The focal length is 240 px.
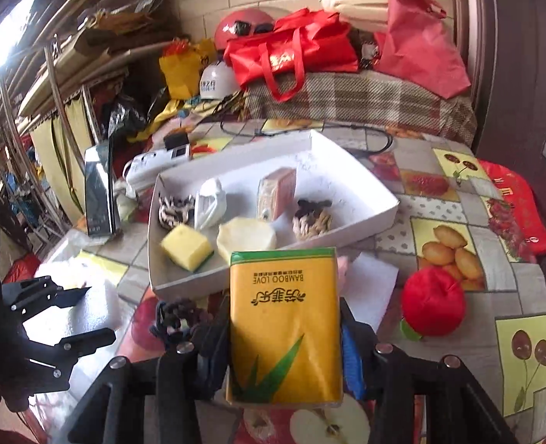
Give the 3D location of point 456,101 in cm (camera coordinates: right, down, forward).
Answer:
(49.9, -35.0, 45.1)

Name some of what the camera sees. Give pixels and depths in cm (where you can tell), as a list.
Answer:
- dark wooden door (528,75)
- dark scrunchie (177,315): 19.8 cm
- white power strip (156,162): 44.8 cm
- plaid-covered seat (365,98): 59.9 cm
- yellow tissue pack (286,327): 9.0 cm

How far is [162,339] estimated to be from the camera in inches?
8.10

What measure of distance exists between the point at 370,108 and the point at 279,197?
0.536 meters

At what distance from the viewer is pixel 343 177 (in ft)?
1.211

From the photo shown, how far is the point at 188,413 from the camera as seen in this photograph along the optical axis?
1.77 inches

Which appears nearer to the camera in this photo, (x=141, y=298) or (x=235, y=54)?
(x=141, y=298)

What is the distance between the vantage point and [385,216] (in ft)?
0.869

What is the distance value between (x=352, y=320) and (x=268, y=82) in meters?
0.715

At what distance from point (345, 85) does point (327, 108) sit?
0.096 meters

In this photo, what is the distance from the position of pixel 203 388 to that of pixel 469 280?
0.984ft

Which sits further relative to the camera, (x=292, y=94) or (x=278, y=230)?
(x=292, y=94)

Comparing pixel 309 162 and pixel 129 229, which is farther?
pixel 309 162

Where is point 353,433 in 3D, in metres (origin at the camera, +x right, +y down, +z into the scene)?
(0.064, 0.170, 0.127)

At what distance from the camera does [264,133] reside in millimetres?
565

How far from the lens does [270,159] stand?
0.443 metres

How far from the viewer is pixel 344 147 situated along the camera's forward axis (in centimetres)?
47.5

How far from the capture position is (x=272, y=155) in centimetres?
44.2
